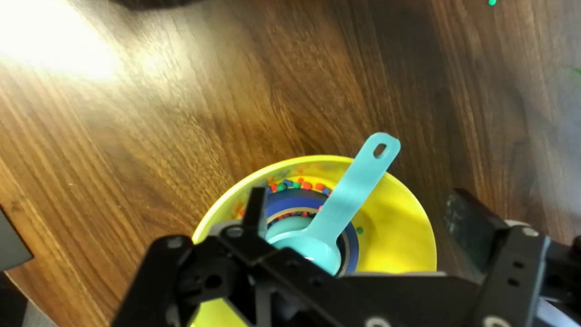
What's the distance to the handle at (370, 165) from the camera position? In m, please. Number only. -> 0.206
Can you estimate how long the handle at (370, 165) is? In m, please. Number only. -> 0.085
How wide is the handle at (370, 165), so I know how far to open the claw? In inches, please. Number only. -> 0.8
